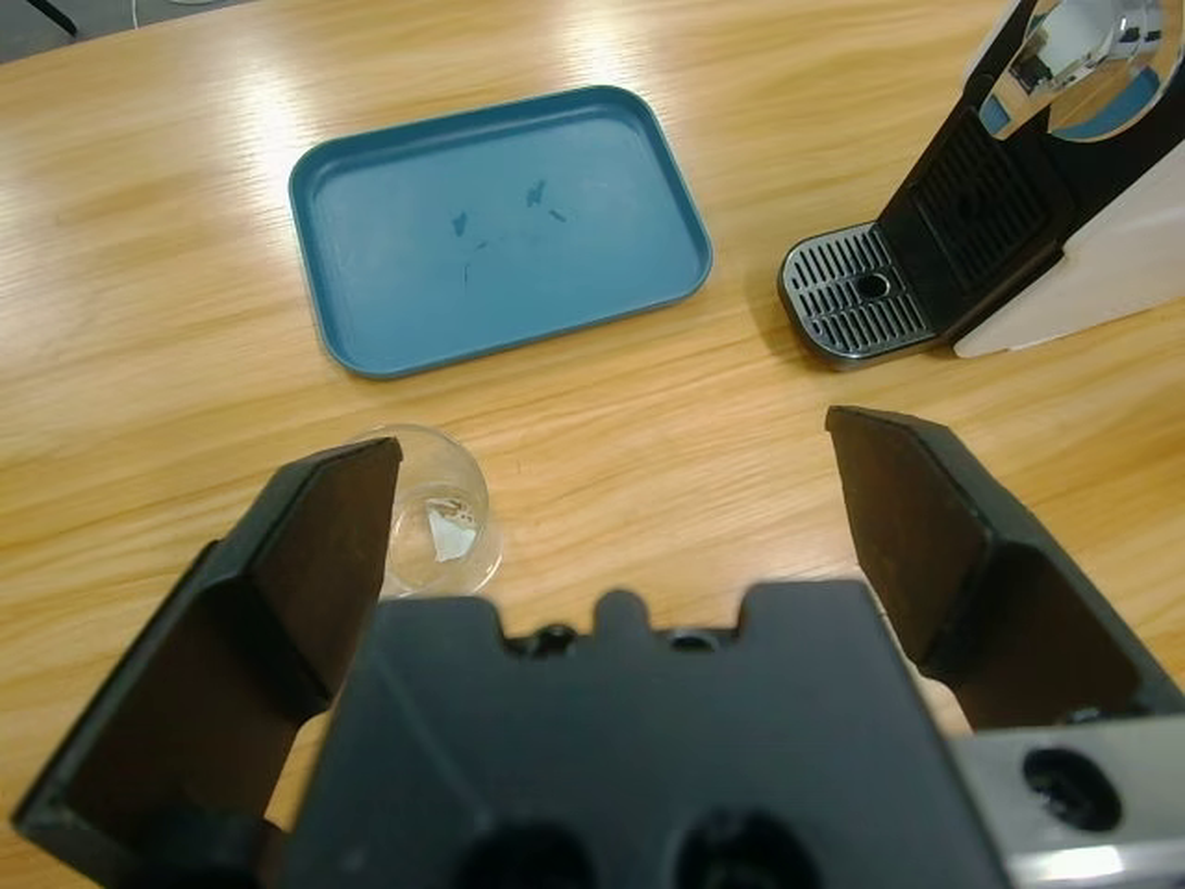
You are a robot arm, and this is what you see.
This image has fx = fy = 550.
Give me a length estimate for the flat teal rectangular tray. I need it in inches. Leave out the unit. 9.5
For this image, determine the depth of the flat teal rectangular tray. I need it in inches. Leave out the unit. 13.8
